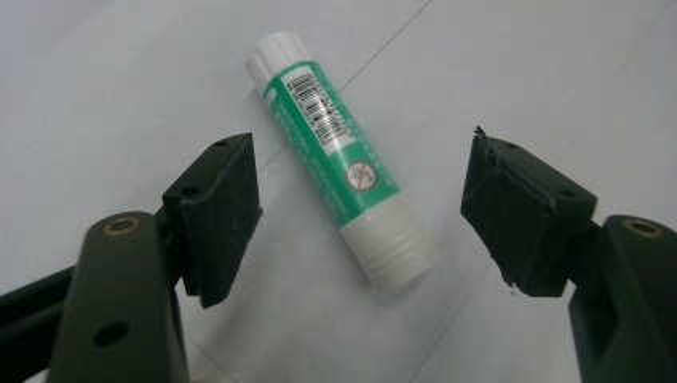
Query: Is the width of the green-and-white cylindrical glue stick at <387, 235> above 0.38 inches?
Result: yes
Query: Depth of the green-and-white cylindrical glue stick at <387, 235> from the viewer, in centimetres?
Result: 11.0 centimetres
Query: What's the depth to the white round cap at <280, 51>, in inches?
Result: 4.7 inches
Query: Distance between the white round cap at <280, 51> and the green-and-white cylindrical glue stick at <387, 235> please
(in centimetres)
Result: 7.3 centimetres
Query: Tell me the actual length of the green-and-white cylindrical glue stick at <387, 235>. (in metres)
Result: 0.094 metres
